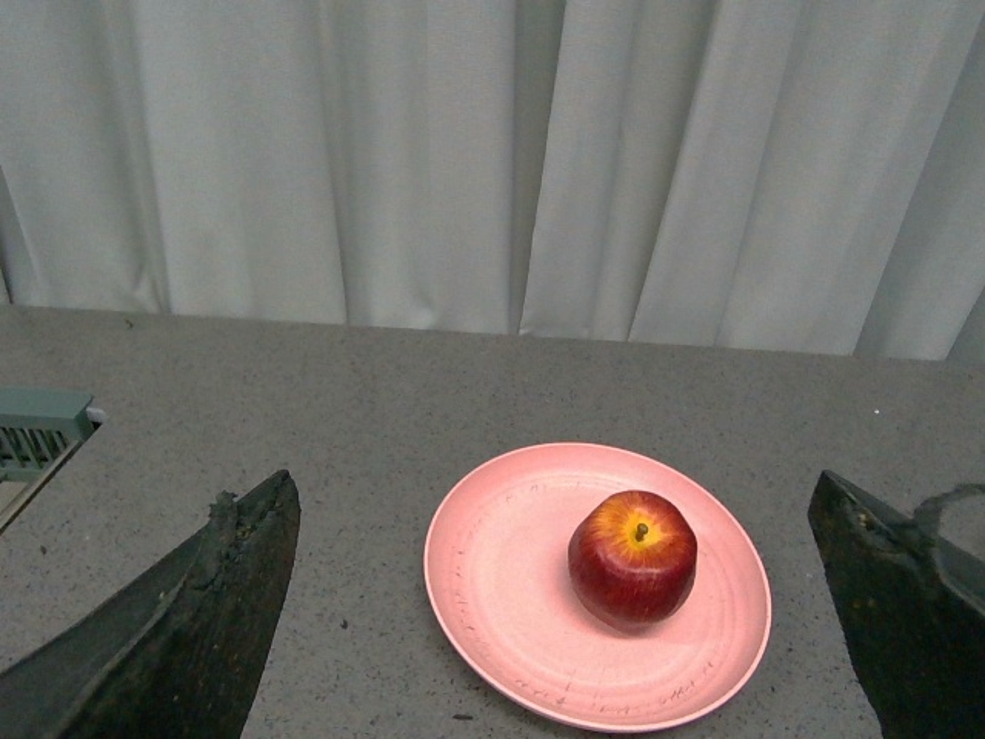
Estimate the distance from the fingertips to the apple.
A. 28.3 centimeters
B. 54.6 centimeters
=> A. 28.3 centimeters
How far past the fingertips, in the pointing direction, is the plate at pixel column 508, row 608?
A. 36.3 centimeters
B. 19.3 centimeters
=> B. 19.3 centimeters
Need the vertical delta between the gripper's pointing axis and the plate in end-effector coordinates.
A. 26.3 centimeters down
B. 26.3 centimeters up
=> A. 26.3 centimeters down
